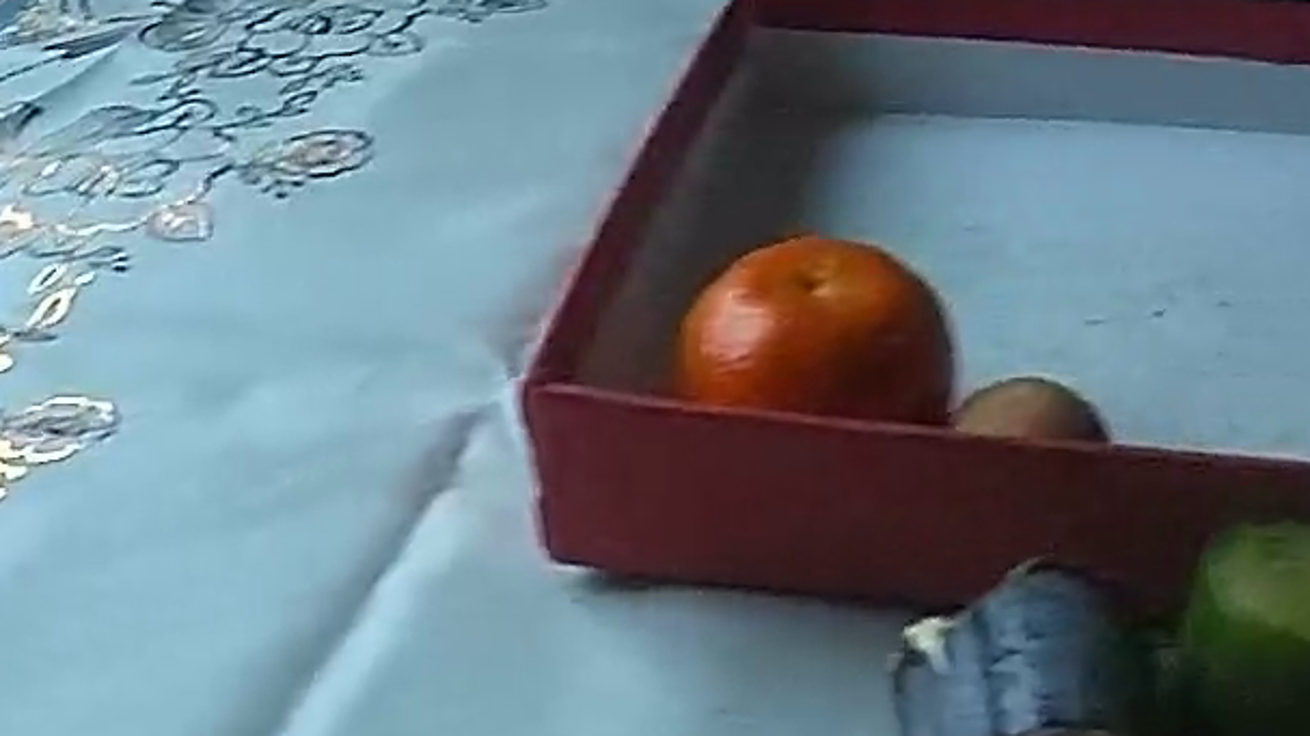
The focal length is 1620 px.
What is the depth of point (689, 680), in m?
0.233
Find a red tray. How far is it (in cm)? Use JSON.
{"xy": [1229, 214], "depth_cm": 33.7}
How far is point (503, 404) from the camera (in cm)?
29.8
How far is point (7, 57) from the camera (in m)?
0.494
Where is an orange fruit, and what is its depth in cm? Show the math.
Location: (810, 322)
Edge pixels: (686, 314), (949, 336)
Apparent size = sqrt((949 - 686)^2 + (336 - 314)^2) = 264 px
True size: about 4.1 cm
Distance from the camera = focal length * true size / apparent size = 1620 * 4.1 / 264 = 25.2 cm
